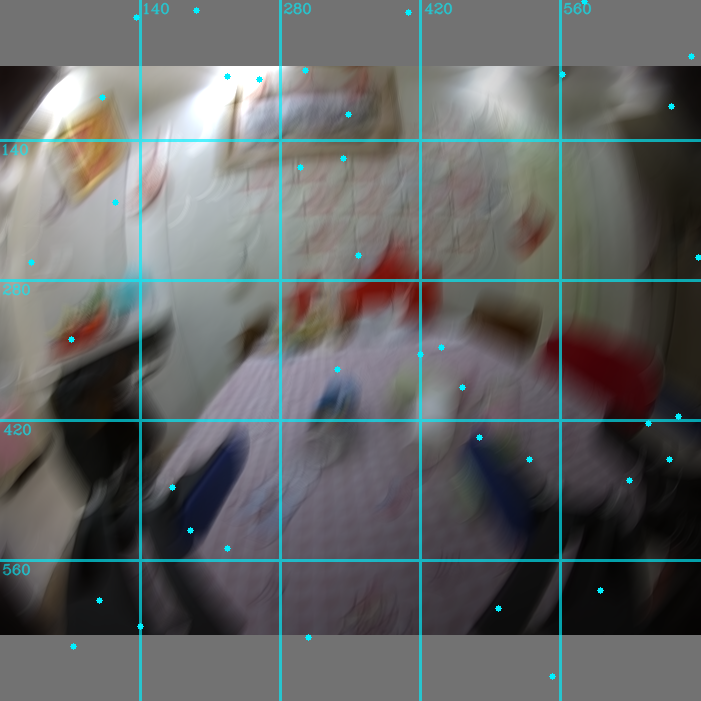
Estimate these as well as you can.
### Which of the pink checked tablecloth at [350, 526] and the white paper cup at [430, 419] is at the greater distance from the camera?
white paper cup

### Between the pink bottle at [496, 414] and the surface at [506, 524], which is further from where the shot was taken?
pink bottle at [496, 414]

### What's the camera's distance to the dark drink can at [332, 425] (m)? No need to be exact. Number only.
0.35

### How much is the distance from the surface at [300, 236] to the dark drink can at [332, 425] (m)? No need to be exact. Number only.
1.19

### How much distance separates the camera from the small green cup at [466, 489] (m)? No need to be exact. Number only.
0.27

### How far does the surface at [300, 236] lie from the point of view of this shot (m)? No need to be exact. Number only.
1.27

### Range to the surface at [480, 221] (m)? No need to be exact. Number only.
1.31

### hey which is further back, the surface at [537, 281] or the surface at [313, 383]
surface at [537, 281]

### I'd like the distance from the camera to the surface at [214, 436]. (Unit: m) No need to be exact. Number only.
0.42

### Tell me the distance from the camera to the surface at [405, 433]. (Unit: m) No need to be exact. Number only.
0.41

